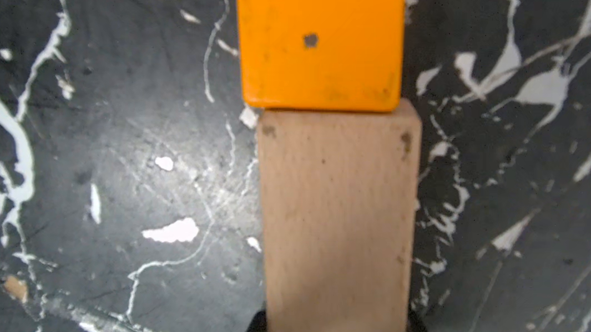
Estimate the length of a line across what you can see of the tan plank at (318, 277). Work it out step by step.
Actual size: about 2.8 cm
Edges: (265, 280), (410, 272)
Size in pixels = sqrt((410 - 265)^2 + (280 - 272)^2) = 145 px
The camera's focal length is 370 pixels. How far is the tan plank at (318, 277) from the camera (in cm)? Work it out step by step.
Depth = focal length * actual size / size in pixels = 370 * 2.8 / 145 = 7.1 cm
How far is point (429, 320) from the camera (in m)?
0.096
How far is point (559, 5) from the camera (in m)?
0.073
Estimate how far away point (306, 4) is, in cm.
6.0
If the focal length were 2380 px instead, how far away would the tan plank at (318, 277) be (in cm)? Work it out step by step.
Depth = focal length * actual size / size in pixels = 2380 * 2.8 / 145 = 46.0 cm
